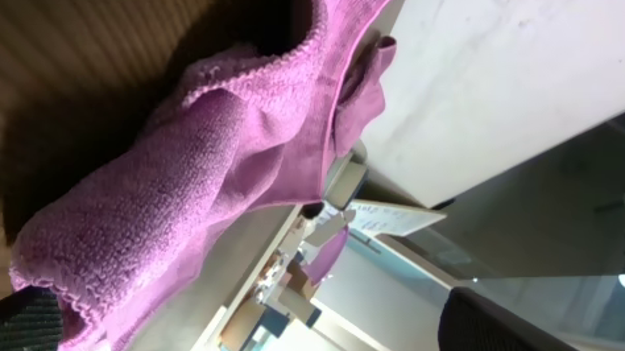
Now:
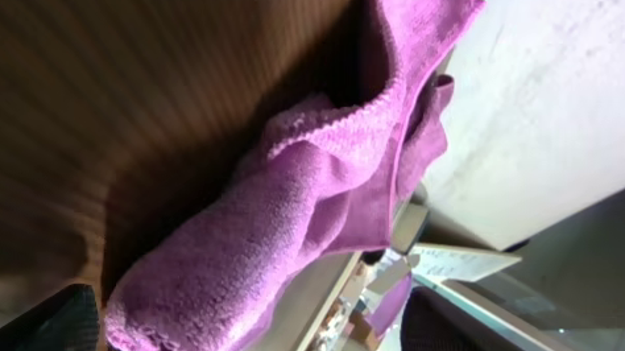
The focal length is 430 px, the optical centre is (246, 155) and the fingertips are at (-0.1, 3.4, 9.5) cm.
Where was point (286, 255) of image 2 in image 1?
[199, 206]
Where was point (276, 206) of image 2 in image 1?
[191, 157]
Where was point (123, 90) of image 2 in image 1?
out of view
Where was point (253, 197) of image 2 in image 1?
[168, 147]
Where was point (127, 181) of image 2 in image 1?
[19, 123]
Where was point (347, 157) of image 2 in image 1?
[268, 109]
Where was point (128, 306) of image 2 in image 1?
[25, 258]
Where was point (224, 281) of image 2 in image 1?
[130, 232]
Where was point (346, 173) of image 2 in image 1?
[273, 126]
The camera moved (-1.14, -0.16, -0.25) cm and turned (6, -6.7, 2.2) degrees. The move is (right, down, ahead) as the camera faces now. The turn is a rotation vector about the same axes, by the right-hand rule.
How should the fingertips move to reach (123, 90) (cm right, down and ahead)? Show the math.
Same point in image 1: out of view, so can't triangulate
Estimated depth ≈ 8.7 cm
Right of the camera = (x - centre x) × depth / focal length = (123 - 246) × 8.7 / 430 = -2.5 cm
Down from the camera = (y - centre y) × depth / focal length = (90 - 155) × 8.7 / 430 = -1.3 cm
Offset = (right, down, depth) - fingertips = (-2.5, -1.3, 8.7) - (-0.1, 3.4, 9.5) = (-2.4, -4.7, -0.8) cm
Between the fingers? no
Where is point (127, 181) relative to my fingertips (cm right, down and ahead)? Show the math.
Same point in image 1: (19, 123)
Lens distortion: small
With the camera's turn undone = (19, 123) rotated by (-6, 6.7, -2.2) degrees = (80, 176)
Shift in x = 80 - 127 = -47 px
Pixels from centre = 80 - 246 = -166 px
Depth = (focal length × move right - pixels from centre × move ahead) / shift = (430 × (-1.14) - (-166) × (-0.25)) / (-47) = (-490.2 - 41.5) / (-47) = -531.7 / (-47) = 11.3 cm
Right of the camera = (x - centre x) × depth / focal length = (127 - 246) × 11.3 / 430 = -3.1 cm
Down from the camera = (y - centre y) × depth / focal length = (181 - 155) × 11.3 / 430 = 0.7 cm
Offset = (right, down, depth) - fingertips = (-3.1, 0.7, 11.3) - (-0.1, 3.4, 9.5) = (-3.0, -2.7, 1.8) cm
Between the fingers? no
